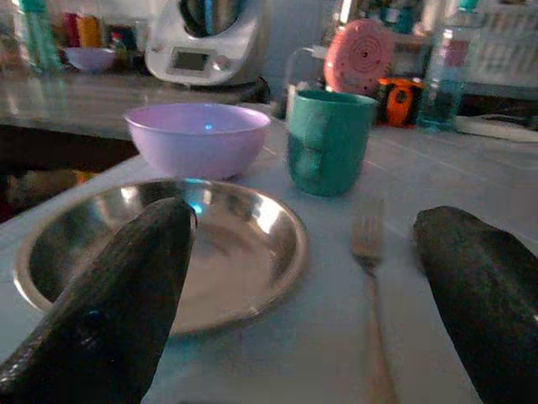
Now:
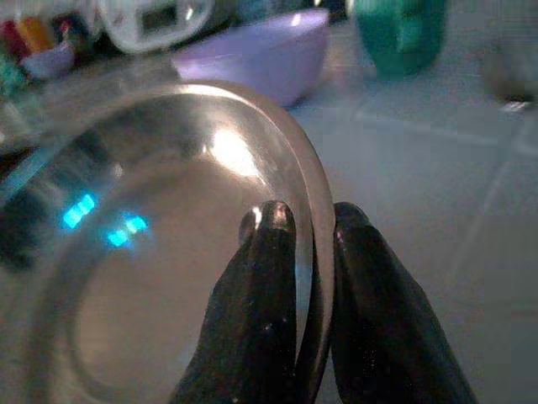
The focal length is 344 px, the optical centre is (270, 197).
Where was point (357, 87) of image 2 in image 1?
[274, 186]
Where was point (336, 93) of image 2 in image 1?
[257, 184]
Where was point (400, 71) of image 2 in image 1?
[307, 188]
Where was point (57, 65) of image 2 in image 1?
[94, 63]
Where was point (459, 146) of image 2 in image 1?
hidden
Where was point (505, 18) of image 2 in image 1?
[423, 178]
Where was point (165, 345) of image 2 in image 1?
out of view
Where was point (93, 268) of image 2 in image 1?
out of view
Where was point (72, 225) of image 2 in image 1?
out of view
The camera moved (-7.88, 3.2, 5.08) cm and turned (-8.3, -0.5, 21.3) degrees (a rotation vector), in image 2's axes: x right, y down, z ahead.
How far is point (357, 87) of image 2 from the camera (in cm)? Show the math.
In image 1: (274, 186)
Lens distortion: small
Corrected for the turn = (274, 186) rotated by (8.3, 0.5, -21.3) degrees = (263, 135)
Disparity in x = 263 - 357 = -94 px
Pixels from centre = 263 - 270 = -7 px
Depth = (focal length * move right - pixels from centre * move ahead) / disparity = (344 * (-7.88) - (-7) * 5.08) / (-94) = (-2710.72 - (-35.56)) / (-94) = -2675.16 / (-94) = 28.5 cm
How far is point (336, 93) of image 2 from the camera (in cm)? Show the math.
In image 1: (257, 184)
Lens distortion: small
Corrected for the turn = (257, 184) rotated by (8.3, 0.5, -21.3) degrees = (247, 140)
Disparity in x = 247 - 336 = -89 px
Pixels from centre = 247 - 270 = -23 px
Depth = (focal length * move right - pixels from centre * move ahead) / disparity = (344 * (-7.88) - (-23) * 5.08) / (-89) = (-2710.72 - (-116.84)) / (-89) = -2593.88 / (-89) = 29.1 cm
